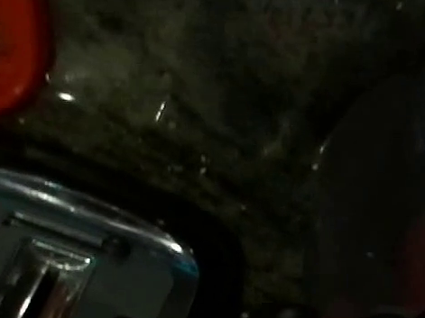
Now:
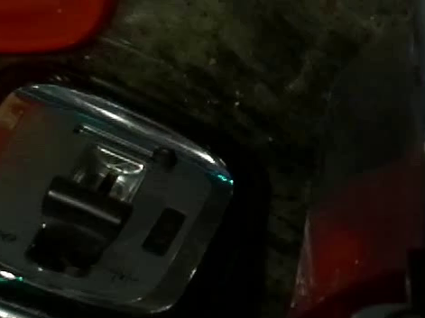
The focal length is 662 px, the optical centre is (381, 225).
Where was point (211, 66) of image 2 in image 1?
[171, 130]
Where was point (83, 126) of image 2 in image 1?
[15, 214]
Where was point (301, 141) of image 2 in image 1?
[280, 209]
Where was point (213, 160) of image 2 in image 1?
[176, 247]
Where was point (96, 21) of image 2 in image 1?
[27, 84]
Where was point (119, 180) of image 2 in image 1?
[62, 277]
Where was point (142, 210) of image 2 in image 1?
out of view
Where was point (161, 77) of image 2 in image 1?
[111, 141]
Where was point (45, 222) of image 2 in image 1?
out of view
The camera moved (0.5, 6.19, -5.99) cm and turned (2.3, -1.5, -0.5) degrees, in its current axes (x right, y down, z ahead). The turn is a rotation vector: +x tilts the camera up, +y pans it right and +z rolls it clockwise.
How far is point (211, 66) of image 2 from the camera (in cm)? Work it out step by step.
In image 1: (171, 130)
Lens distortion: small
Without the rotation = (171, 130) rotated by (-2.3, 1.5, 0.5) degrees = (192, 156)
Disparity in y = 156 - 66 = 90 px
Pixels from centre = 156 - 225 = -69 px
Depth = (focal length * move down - pixels from centre * move ahead) / disparity = (662 * 6.19 - (-69) * (-5.99)) / 90 = (4097.78 - 413.31) / 90 = 3684.47 / 90 = 40.9 cm
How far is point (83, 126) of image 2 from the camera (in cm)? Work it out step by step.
In image 1: (15, 214)
Lens distortion: small
Without the rotation = (15, 214) rotated by (-2.3, 1.5, 0.5) degrees = (37, 237)
Disparity in y = 237 - 126 = 111 px
Pixels from centre = 237 - 225 = 12 px
Depth = (focal length * move down - pixels from centre * move ahead) / disparity = (662 * 6.19 - 12 * (-5.99)) / 111 = (4097.78 - (-71.88)) / 111 = 4169.66 / 111 = 37.6 cm
